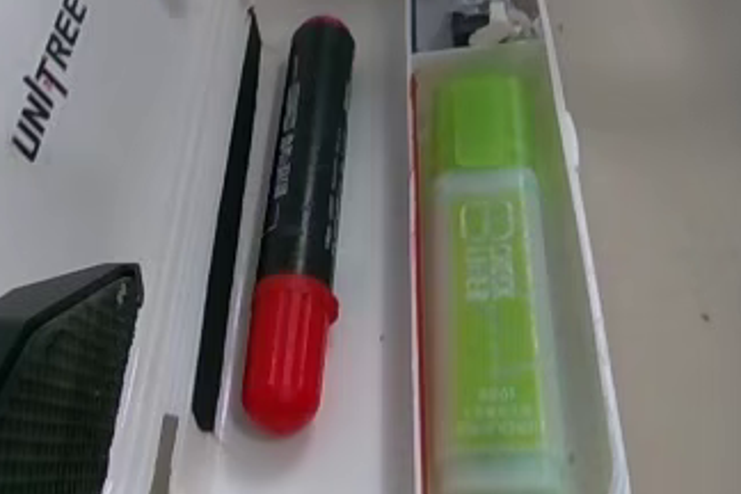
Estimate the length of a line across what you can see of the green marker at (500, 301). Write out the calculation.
True span ≈ 2.5 cm
Edges: (428, 303), (547, 300)
Span in the image = √((547 - 428)² + (303 - 300)²) = 119 px
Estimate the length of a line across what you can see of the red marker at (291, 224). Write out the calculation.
True span ≈ 1.6 cm
Edges: (265, 221), (336, 229)
Span in the image = √((336 - 265)² + (229 - 221)²) = 71 px
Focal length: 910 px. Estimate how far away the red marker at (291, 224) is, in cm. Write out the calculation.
Distance = focal length · true span / span in the image = 910 · 1.6 / 71 = 20.5 cm
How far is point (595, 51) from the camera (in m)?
0.254
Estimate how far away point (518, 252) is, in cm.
19.9
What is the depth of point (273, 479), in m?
0.185
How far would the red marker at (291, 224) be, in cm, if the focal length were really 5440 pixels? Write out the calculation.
Distance = focal length · true span / span in the image = 5440 · 1.6 / 71 = 122.6 cm
